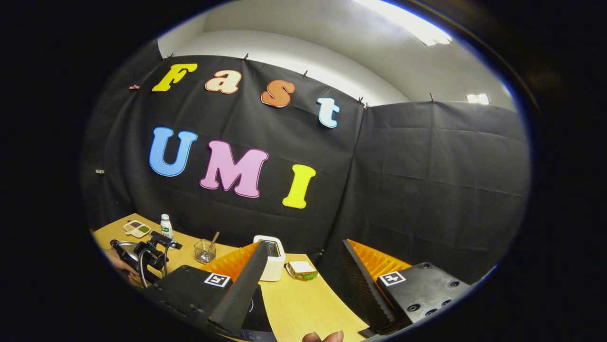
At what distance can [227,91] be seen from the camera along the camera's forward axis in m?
0.794

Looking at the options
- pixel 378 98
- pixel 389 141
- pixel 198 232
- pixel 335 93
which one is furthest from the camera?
pixel 378 98

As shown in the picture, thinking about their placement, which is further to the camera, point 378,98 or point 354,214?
point 378,98

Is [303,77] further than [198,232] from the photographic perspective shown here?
Yes

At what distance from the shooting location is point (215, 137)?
795 mm

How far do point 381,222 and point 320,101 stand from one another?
1069 mm

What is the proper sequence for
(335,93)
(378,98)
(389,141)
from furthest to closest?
(378,98) → (335,93) → (389,141)

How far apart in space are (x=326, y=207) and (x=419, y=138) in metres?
0.867

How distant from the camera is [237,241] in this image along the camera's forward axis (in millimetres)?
820

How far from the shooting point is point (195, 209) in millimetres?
733

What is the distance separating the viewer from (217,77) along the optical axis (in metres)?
0.723

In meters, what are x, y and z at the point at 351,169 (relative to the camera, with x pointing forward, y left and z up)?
(1.158, -0.372, 0.051)

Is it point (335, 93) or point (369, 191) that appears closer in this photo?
point (369, 191)

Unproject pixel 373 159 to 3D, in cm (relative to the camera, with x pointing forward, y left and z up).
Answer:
(102.7, -50.3, 12.6)

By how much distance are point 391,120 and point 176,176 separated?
5.143ft

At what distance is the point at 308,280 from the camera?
0.516 metres

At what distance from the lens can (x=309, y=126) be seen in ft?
3.374

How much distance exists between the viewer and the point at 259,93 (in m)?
0.893

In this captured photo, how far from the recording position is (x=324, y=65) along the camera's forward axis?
135.5cm

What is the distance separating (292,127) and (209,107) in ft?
1.930

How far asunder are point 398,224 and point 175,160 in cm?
138.2

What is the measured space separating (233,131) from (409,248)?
4.271 ft

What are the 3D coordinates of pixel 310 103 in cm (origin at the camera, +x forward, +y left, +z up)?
(103.3, -4.6, 61.1)
